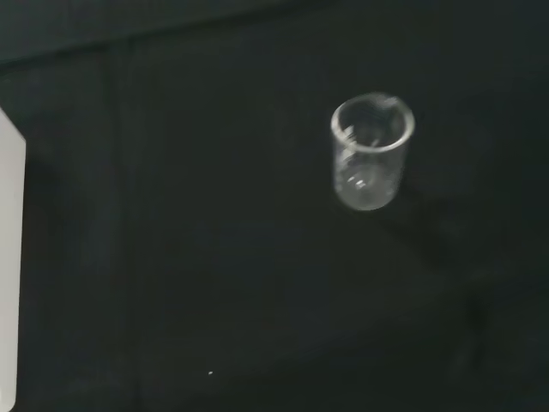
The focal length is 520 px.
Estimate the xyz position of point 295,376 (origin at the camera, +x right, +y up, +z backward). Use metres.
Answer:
(0.012, -0.110, -0.339)

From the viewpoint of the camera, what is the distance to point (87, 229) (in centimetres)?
41.2

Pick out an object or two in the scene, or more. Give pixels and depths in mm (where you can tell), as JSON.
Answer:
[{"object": "scale", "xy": [8, 257], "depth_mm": 382}, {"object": "beaker", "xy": [371, 154]}]

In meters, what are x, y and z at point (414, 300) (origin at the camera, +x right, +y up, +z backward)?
(0.095, -0.065, -0.364)

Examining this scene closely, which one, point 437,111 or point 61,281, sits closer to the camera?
point 61,281

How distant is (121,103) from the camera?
0.49 m

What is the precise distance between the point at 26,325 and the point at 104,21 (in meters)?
0.34

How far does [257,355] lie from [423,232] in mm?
153

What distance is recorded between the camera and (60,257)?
399mm

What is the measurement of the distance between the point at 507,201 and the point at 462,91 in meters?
0.12

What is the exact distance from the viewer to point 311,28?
538 millimetres

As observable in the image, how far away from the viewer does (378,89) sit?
48.2 cm

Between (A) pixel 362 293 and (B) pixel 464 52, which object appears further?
(B) pixel 464 52

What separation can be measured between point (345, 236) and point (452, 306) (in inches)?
3.53

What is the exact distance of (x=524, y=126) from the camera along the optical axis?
17.57 inches

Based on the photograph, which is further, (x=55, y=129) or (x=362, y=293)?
(x=55, y=129)

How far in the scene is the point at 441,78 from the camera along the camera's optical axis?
0.48m

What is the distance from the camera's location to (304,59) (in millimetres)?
512
